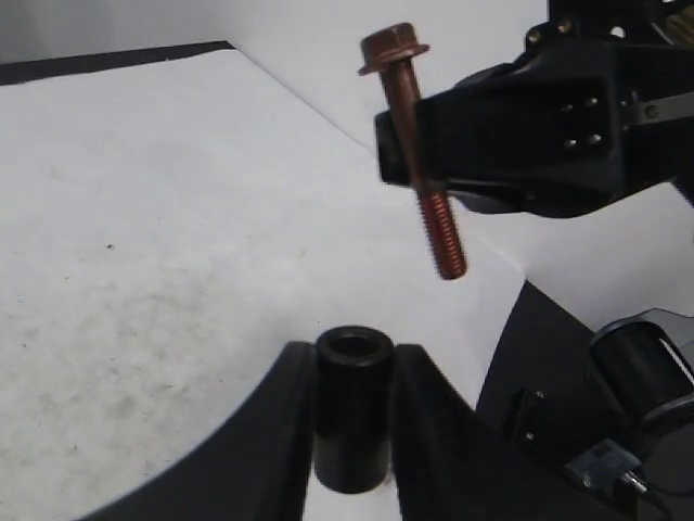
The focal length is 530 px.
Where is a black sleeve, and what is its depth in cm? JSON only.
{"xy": [352, 404], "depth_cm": 11.0}
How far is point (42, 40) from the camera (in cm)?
103.3
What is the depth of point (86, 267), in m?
0.449
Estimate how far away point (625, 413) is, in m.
0.497
